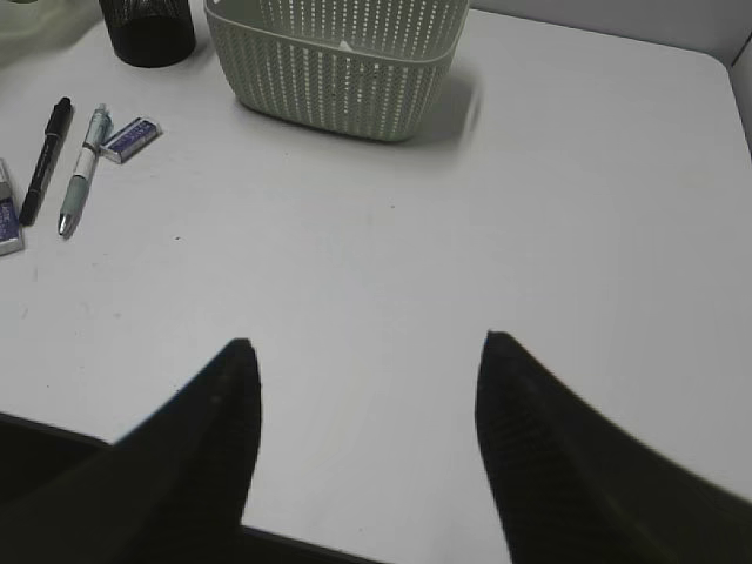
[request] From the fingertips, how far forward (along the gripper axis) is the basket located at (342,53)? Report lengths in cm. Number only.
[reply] 35.5
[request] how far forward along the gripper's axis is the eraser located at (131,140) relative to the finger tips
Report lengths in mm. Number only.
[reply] 372
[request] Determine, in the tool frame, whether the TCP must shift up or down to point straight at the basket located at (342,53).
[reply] up
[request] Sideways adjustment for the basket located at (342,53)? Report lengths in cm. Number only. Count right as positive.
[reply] -1.6
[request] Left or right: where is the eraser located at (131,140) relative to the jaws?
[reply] left
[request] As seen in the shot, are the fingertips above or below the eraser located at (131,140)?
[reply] below
